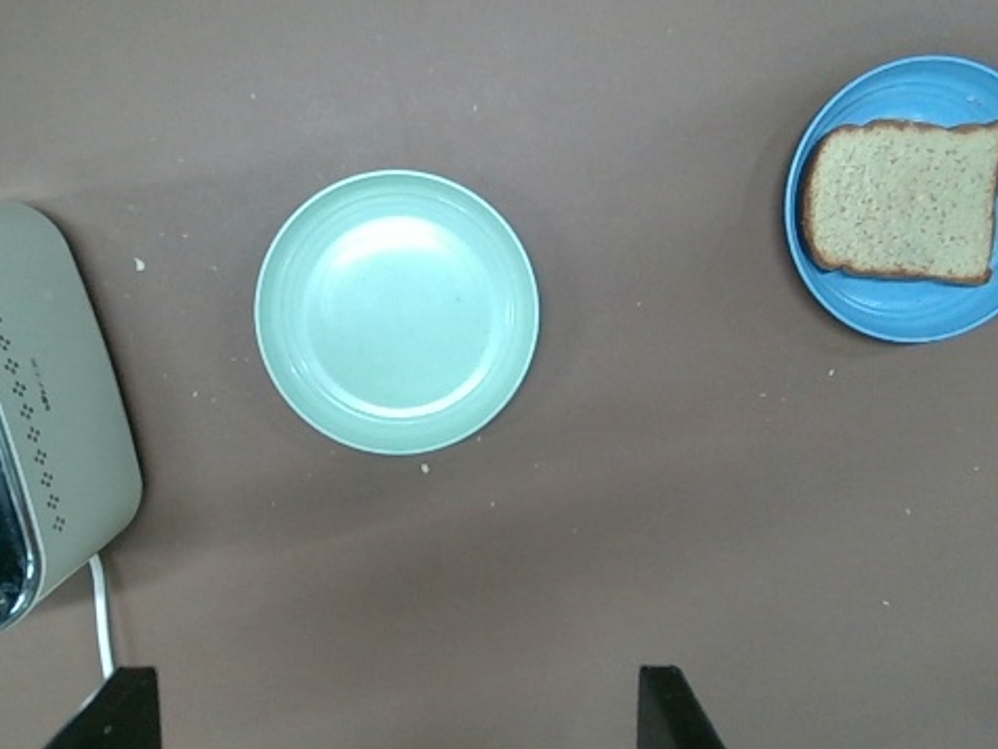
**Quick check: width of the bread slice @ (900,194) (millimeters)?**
Just about 132 mm.

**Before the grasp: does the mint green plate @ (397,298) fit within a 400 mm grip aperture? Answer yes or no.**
Yes.

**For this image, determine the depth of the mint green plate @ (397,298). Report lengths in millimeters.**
About 583 mm.

